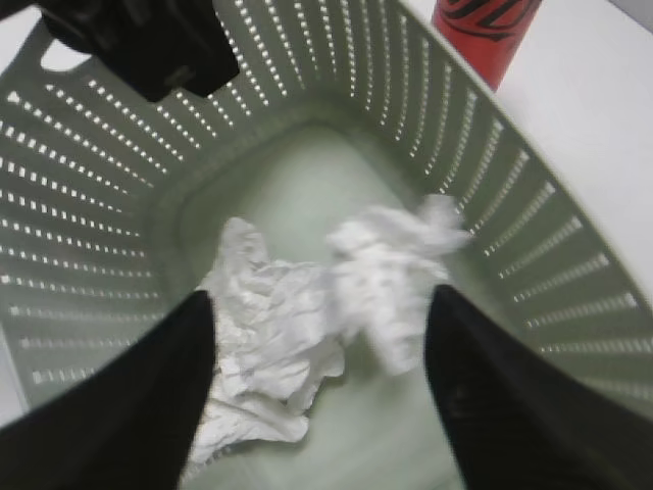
<question>The point at 179,199 is how far from the camera? (in cm)</question>
<answer>32.8 cm.</answer>
<question>Tell me how far it is between the point at 357,154 and the flatter wad seen at 256,337. (in cm)</question>
<answer>14.0 cm.</answer>
<question>53 cm: is the point at 357,154 farther than that from the camera? True or false?</question>
<answer>False.</answer>
<question>Estimate the camera's range to the flatter wad seen at 256,337. (in cm)</question>
<answer>27.6 cm.</answer>
<question>Give the depth of the point at 21,455 relative to the camera. (in cm)</question>
<answer>6.1 cm.</answer>
<question>The point at 189,327 or the point at 553,38: which one is nearer the camera?</question>
<answer>The point at 189,327.</answer>
<question>depth of the point at 617,62
(in cm)</question>
<answer>38.2 cm.</answer>
